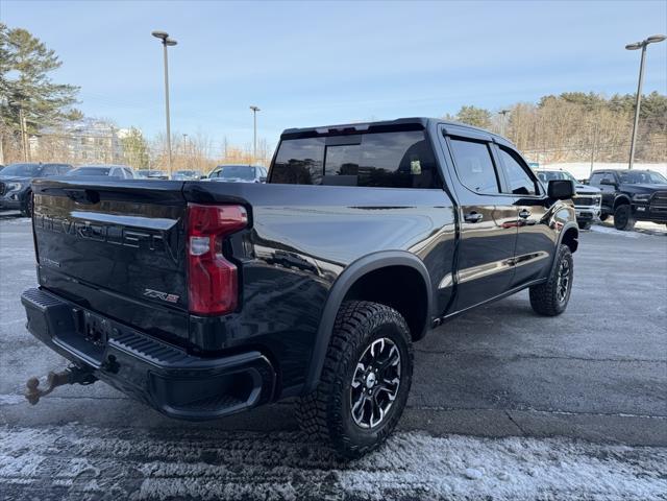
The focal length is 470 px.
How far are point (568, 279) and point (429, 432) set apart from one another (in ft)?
11.3

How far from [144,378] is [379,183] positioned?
2.22m

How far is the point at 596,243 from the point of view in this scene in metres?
11.9

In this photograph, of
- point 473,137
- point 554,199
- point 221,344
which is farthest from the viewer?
point 554,199

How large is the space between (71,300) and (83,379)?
1.51ft

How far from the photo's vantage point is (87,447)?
2.68m

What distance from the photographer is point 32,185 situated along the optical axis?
9.42 feet

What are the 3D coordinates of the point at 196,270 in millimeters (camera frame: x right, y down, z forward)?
(-543, 80, 1877)

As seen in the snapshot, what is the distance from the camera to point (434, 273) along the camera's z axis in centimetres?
309

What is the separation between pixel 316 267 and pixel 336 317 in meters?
0.37

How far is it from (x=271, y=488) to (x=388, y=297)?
136 cm

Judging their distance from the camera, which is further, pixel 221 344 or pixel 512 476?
pixel 512 476

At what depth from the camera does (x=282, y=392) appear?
2.17 metres

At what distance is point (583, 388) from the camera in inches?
141

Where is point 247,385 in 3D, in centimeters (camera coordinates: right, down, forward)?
(-37, 58, 203)

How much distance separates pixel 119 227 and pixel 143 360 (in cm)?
63

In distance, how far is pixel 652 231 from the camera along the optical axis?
14680 mm

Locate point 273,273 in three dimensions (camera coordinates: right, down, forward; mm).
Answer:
(-258, 101, 2037)

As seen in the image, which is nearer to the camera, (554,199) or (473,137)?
(473,137)

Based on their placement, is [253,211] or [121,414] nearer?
[253,211]

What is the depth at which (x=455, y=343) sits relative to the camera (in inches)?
178

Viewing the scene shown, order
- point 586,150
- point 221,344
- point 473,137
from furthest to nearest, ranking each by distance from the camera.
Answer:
point 586,150, point 473,137, point 221,344

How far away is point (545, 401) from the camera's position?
3.36 meters
